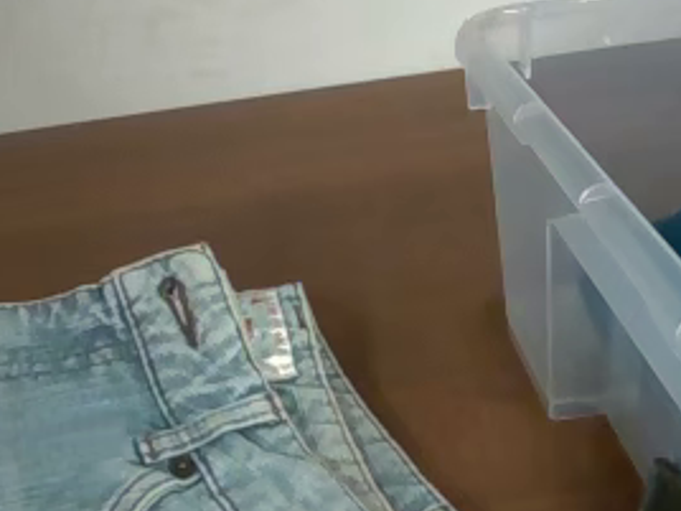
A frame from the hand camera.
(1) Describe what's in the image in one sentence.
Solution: A pair of light blue jeans lies on a brown surface next to a clear plastic bin, with a pale wall or surface behind.
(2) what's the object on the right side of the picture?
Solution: a clear plastic storage bin
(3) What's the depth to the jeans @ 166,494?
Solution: Approx. 27 cm.
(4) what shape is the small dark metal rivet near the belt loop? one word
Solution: Round
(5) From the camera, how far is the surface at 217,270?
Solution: Approx. 31 cm.
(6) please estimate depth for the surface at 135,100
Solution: Approx. 60 cm.
